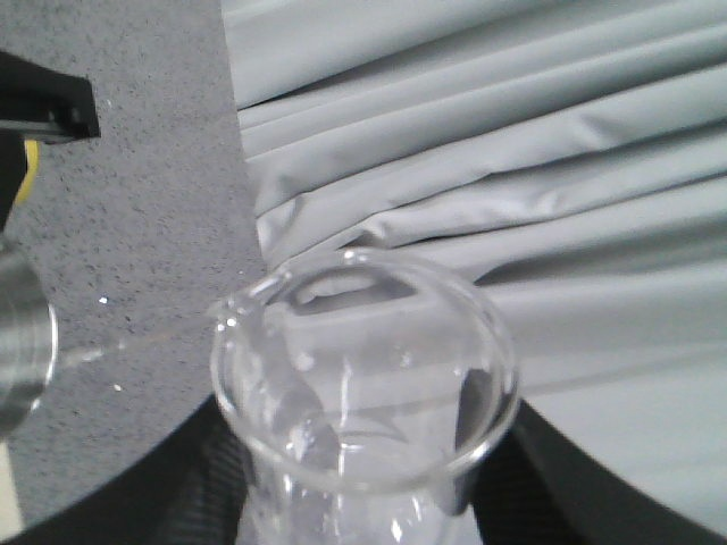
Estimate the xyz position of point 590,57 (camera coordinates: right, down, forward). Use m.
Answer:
(0.196, -0.179, 0.494)

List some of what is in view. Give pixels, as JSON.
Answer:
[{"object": "beaker", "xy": [364, 382]}]

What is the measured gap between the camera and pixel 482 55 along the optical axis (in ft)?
1.74

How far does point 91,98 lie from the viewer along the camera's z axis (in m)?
0.17

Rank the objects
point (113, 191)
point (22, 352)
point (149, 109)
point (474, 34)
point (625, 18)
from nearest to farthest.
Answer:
point (22, 352) < point (113, 191) < point (149, 109) < point (625, 18) < point (474, 34)

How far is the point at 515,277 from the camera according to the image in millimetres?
521

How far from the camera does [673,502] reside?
515 millimetres

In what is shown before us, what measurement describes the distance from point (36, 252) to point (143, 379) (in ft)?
0.38

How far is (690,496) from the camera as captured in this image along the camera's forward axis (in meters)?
0.51

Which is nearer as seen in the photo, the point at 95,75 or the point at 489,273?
the point at 95,75

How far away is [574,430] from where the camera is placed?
0.54m

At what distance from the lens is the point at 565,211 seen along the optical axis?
1.607ft

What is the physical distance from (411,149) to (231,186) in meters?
0.19

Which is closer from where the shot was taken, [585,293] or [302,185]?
[585,293]

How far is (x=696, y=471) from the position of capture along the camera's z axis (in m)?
0.51

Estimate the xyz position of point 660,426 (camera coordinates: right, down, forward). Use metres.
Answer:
(0.272, 0.154, 0.521)

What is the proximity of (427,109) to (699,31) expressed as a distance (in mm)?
236

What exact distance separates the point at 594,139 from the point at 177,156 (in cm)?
36.4
